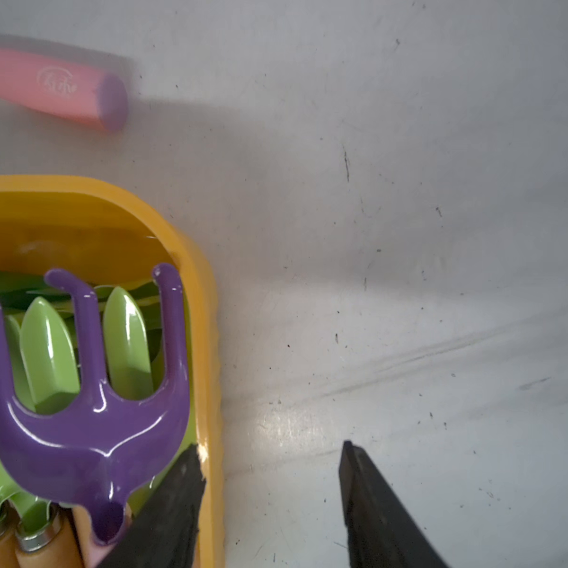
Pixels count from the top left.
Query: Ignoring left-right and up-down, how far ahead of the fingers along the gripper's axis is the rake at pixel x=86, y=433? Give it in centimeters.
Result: 1.4
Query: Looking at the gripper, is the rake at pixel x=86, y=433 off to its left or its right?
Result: left
